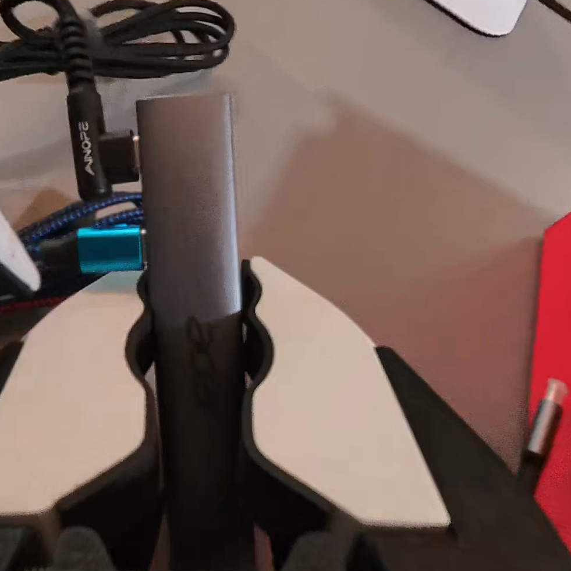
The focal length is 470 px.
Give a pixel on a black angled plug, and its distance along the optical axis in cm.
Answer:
(104,154), 10.7 cm

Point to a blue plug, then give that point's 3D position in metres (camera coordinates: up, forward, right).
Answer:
[110, 251], at (0.008, 0.107, -0.043)

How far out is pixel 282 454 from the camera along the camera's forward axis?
73 mm

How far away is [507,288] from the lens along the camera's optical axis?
0.265 m

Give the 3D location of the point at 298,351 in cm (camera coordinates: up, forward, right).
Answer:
(-1.3, 9.6, 0.1)

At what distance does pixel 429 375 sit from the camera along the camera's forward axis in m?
0.221

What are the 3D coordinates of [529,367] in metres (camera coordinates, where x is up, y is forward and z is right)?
(-0.040, 0.248, 0.111)

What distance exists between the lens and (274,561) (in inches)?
6.24

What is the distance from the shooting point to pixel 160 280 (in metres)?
0.104

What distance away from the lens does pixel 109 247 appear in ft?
0.351

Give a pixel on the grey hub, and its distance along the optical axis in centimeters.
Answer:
[188,215], 10.3 centimeters

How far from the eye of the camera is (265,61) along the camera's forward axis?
0.268 meters

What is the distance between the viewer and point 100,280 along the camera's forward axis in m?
0.108
